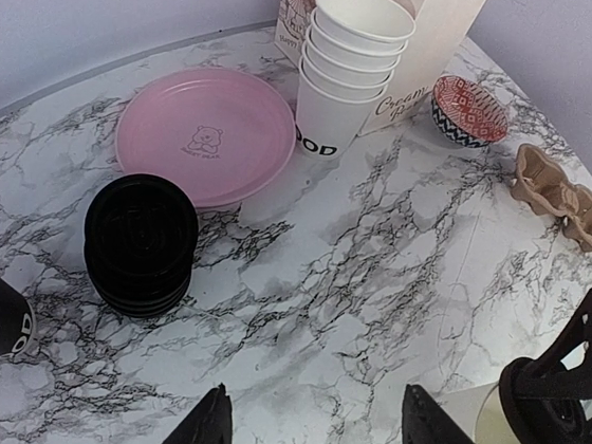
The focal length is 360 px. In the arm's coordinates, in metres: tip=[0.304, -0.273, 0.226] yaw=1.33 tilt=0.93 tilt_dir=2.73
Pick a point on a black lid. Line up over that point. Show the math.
Black lid: pixel (141, 218)
Going straight down, the gripper lands at: (262, 395)
Gap right in the picture ~ -0.107 m
Gap up in the picture ~ 0.126 m
Picture right, in the arm's axes = (cos(yaw), sin(yaw)) = (cos(1.33), sin(1.33)) = (0.238, 0.971)
Picture up, in the arm's axes = (-sin(yaw), cos(yaw)) = (-0.971, 0.238)
Move = gap right * picture right + gap up * picture up = -0.107 * (0.238, 0.971) + 0.126 * (-0.971, 0.238) = (-0.148, -0.074) m
Goal = tip + move = (0.304, -0.273) + (-0.148, -0.074) = (0.156, -0.347) m
Distance to move = sqrt((-0.148)**2 + (-0.074)**2) = 0.165 m
Lined up before the move (within 0.02 m)? 0.165 >= 0.02, so no
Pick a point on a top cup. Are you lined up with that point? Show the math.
Top cup: pixel (356, 16)
Going straight down, the gripper lands at: (262, 395)
Gap right in the picture ~ 0.054 m
Gap up in the picture ~ 0.307 m
Picture right, in the arm's axes = (cos(yaw), sin(yaw)) = (cos(1.33), sin(1.33)) = (0.238, 0.971)
Picture up, in the arm's axes = (-sin(yaw), cos(yaw)) = (-0.971, 0.238)
Move = gap right * picture right + gap up * picture up = 0.054 * (0.238, 0.971) + 0.307 * (-0.971, 0.238) = (-0.285, 0.126) m
Goal = tip + move = (0.304, -0.273) + (-0.285, 0.126) = (0.019, -0.147) m
Distance to move = sqrt((-0.285)**2 + 0.126**2) = 0.312 m
Lined up (within 0.02 m)? 0.312 >= 0.02, so no
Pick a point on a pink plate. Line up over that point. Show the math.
Pink plate: pixel (211, 130)
Going straight down, the gripper lands at: (262, 395)
Gap right in the picture ~ -0.073 m
Gap up in the picture ~ 0.275 m
Picture right, in the arm's axes = (cos(yaw), sin(yaw)) = (cos(1.33), sin(1.33)) = (0.238, 0.971)
Picture up, in the arm's axes = (-sin(yaw), cos(yaw)) = (-0.971, 0.238)
Move = gap right * picture right + gap up * picture up = -0.073 * (0.238, 0.971) + 0.275 * (-0.971, 0.238) = (-0.284, -0.005) m
Goal = tip + move = (0.304, -0.273) + (-0.284, -0.005) = (0.020, -0.278) m
Distance to move = sqrt((-0.284)**2 + (-0.005)**2) = 0.284 m
Lined up before the move (within 0.02 m)? 0.284 >= 0.02, so no
